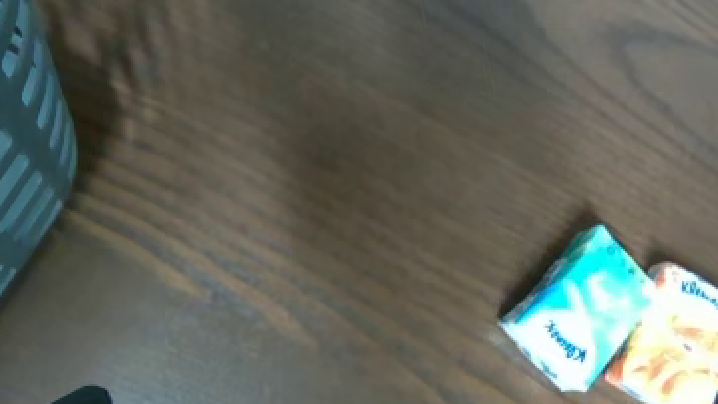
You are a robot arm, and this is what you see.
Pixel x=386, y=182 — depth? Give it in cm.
35.5

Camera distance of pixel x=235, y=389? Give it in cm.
31.9

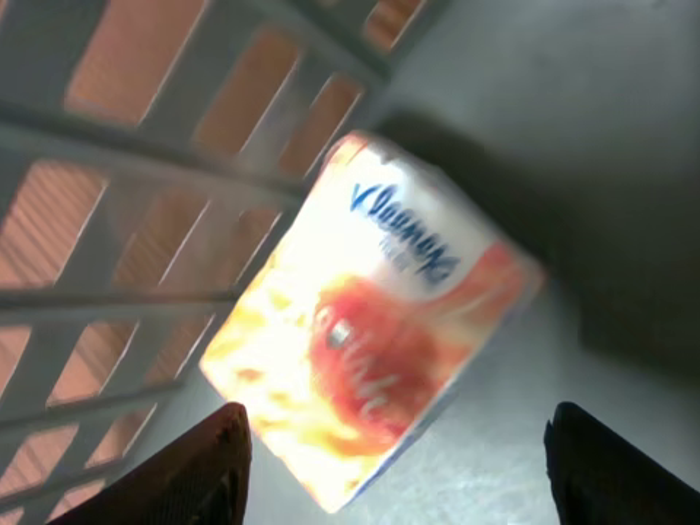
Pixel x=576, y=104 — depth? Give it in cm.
10.6

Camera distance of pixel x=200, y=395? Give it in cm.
15.4

